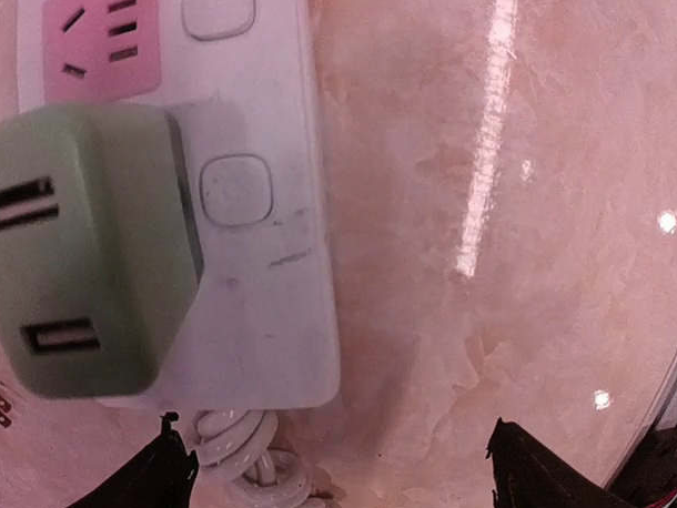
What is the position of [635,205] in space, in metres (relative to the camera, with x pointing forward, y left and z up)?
(0.117, -0.111, 0.018)

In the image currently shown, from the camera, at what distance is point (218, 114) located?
7.7cm

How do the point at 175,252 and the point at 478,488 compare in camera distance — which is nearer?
the point at 175,252

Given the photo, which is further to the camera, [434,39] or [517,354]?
[517,354]

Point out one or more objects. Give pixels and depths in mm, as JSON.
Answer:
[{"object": "green USB adapter", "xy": [83, 251], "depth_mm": 39}]

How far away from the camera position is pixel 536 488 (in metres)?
0.07

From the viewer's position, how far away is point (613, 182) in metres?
0.11

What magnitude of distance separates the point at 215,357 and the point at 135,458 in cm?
3.3

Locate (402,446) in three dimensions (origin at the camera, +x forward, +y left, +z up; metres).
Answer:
(0.144, -0.026, -0.078)

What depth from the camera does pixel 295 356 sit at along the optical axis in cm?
9.4

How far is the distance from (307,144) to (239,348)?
5.1 cm

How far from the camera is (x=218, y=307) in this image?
0.289 ft

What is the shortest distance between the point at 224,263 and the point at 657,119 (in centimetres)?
15.6

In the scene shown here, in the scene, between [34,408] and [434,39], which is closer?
[434,39]

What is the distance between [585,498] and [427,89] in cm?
10.9

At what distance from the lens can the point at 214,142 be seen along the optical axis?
0.08 meters

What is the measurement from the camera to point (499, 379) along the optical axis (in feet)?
0.45

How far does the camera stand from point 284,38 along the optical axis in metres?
0.07
